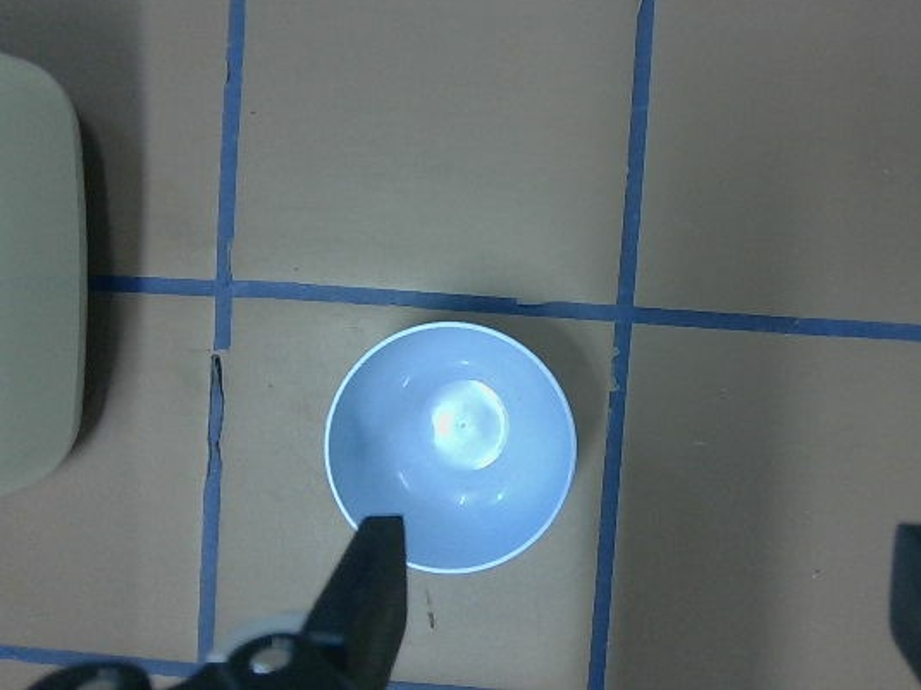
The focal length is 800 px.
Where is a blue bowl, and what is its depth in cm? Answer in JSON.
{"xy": [450, 431], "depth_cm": 47.8}
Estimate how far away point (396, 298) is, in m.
0.483
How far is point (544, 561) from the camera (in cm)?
48.9
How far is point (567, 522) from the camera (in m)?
0.487
